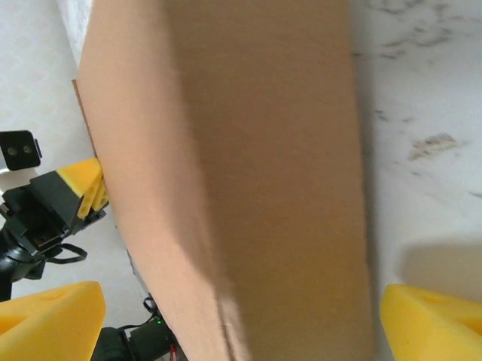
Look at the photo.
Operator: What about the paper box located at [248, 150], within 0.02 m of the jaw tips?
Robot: No
